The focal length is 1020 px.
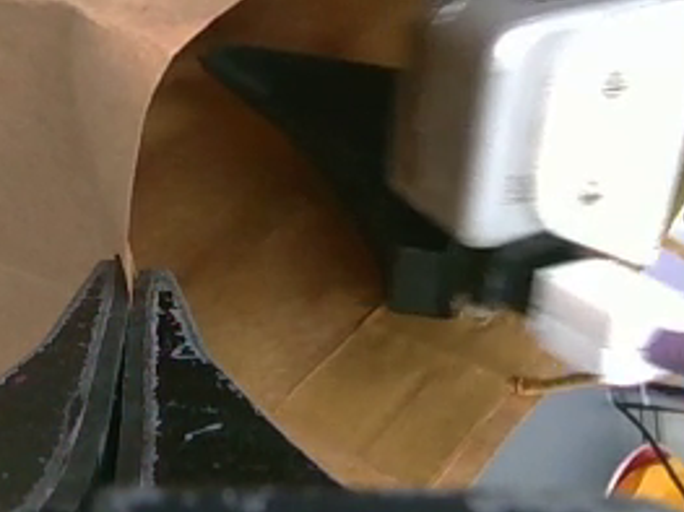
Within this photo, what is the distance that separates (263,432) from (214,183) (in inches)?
9.22

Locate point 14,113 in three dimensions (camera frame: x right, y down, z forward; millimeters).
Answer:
(-46, -20, 137)

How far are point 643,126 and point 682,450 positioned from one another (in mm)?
867

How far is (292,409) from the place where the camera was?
240mm

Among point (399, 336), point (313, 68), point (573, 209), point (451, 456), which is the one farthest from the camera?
point (313, 68)

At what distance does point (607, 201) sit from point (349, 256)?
115mm

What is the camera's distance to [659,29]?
0.169 m

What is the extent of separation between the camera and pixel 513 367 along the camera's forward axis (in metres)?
0.250

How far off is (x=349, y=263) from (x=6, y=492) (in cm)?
21.7

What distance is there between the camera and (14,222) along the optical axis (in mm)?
150

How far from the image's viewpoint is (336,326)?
26.2 cm

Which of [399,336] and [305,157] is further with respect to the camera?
[305,157]

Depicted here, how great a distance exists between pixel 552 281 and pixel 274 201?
5.48 inches

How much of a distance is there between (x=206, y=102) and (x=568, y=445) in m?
0.626

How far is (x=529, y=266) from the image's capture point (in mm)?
183

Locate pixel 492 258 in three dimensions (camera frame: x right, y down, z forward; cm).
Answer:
(2.5, 0.0, 18.0)

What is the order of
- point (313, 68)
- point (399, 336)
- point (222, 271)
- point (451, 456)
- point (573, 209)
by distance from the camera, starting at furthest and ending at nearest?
point (313, 68)
point (222, 271)
point (399, 336)
point (451, 456)
point (573, 209)

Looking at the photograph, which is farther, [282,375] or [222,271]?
[222,271]

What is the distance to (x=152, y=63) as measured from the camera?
0.118m

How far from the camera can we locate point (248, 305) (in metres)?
0.269

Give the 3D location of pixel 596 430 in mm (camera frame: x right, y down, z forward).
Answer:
(214, 147, 938)

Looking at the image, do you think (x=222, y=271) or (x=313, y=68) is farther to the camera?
(x=313, y=68)

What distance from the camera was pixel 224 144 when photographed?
0.334m
